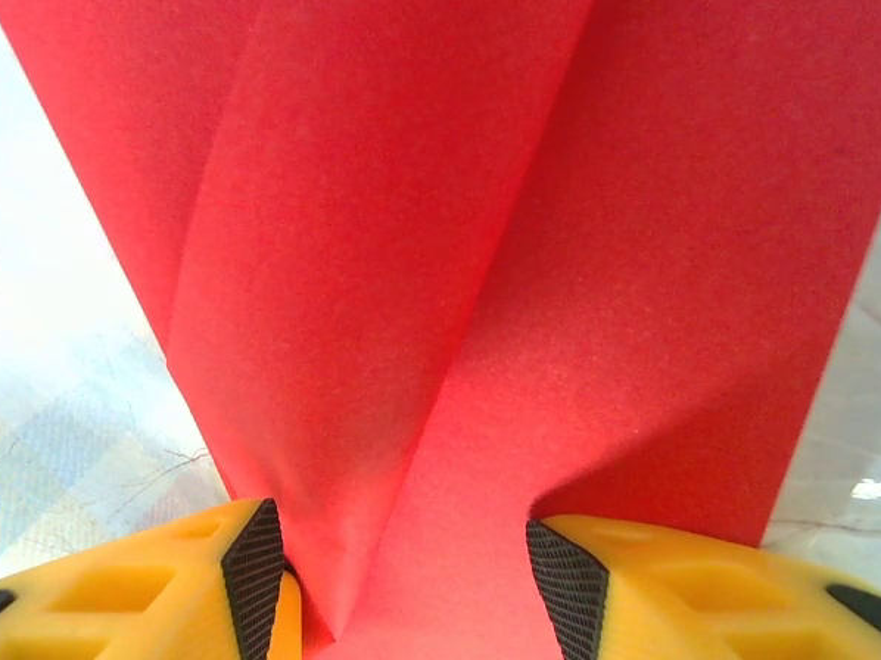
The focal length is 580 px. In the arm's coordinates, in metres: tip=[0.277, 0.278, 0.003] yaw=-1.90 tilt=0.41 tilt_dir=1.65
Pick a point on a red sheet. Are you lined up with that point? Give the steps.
Red sheet: pixel (304, 137)
Where the gripper would land: (416, 526)
Error right in the image ~ -0.010 m
Error up in the image ~ 0.064 m
Image right, in the arm's axes = (cos(yaw), sin(yaw)) = (cos(-1.90), sin(-1.90)) = (-0.323, -0.946)
Image up, in the arm's axes = (-sin(yaw), cos(yaw)) = (0.946, -0.323)
Move = error right * image right + error up * image up = -0.010 * (-0.323, -0.946) + 0.064 * (0.946, -0.323) = (0.064, -0.011) m
Goal = tip + move = (0.277, 0.278) + (0.064, -0.011) = (0.341, 0.267) m
Distance to move = sqrt(0.064**2 + (-0.011)**2) = 0.065 m
Lined up (within 0.02 m)? 0.065 >= 0.02, so no
